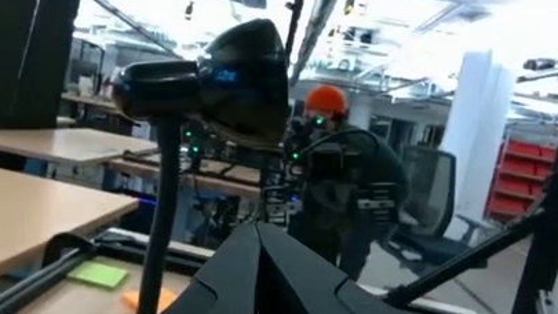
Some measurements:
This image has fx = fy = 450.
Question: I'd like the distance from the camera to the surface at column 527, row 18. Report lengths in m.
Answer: 4.992 meters.

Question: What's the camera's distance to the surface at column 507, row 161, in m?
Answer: 5.546 meters.

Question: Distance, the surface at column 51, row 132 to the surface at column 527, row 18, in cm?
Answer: 477.7 centimeters.

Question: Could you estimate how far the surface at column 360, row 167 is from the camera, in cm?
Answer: 63.8 centimeters.

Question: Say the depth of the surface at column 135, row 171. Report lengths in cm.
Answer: 222.1 centimeters.

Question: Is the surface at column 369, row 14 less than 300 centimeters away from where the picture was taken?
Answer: No.

